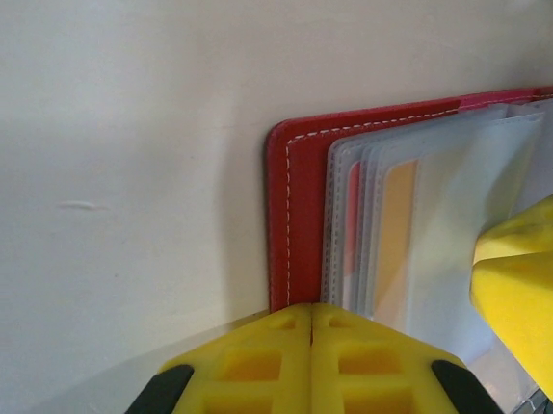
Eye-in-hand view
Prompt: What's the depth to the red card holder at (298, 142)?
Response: Roughly 7.6cm.

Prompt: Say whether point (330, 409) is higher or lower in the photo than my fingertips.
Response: Lower.

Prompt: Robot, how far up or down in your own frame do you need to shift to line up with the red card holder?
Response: 4.6cm up.

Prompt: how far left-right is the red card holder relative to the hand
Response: 0.3cm to the left.

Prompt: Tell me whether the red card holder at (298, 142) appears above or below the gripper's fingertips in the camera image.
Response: Above.

